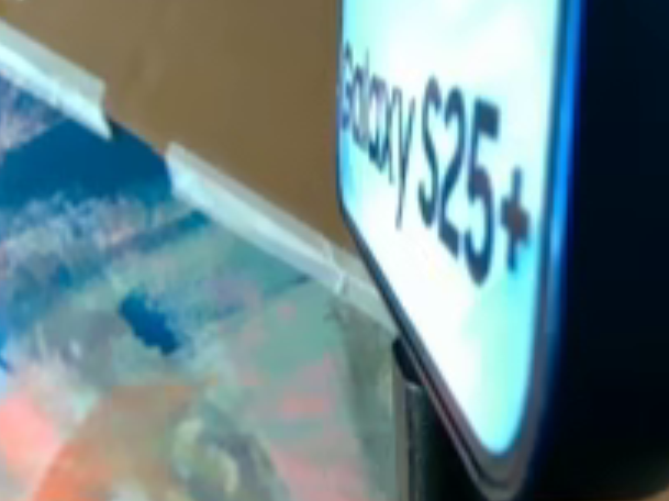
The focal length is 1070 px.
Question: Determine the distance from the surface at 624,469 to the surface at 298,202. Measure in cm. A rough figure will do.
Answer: Approximately 80 centimetres.

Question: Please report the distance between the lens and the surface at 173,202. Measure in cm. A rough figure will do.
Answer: The camera is 87 centimetres from the surface at 173,202.

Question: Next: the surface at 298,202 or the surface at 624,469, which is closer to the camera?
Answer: The surface at 624,469 is closer.

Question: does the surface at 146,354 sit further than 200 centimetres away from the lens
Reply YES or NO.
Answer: NO

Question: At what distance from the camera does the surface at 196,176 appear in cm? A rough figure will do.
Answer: Around 85 centimetres.

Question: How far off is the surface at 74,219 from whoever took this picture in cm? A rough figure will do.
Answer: The surface at 74,219 sits about 89 centimetres away.

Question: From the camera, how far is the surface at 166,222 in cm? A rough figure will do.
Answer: That's 88 centimetres.

